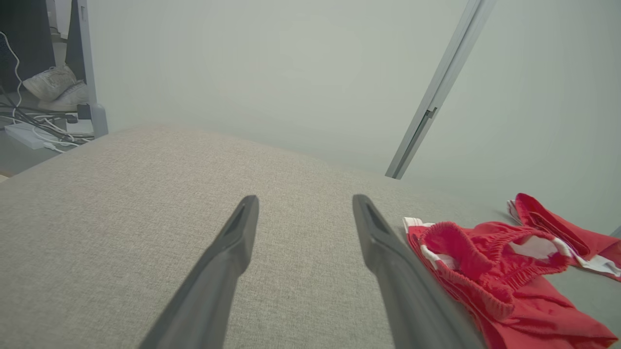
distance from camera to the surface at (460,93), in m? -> About 0.676 m.
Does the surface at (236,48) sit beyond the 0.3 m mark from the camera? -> Yep.
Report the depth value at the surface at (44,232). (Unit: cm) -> About 19.0 cm.
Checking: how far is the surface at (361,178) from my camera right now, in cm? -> About 43.1 cm.
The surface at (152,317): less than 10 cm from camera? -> Nope.
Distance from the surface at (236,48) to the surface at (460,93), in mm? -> About 642 mm.
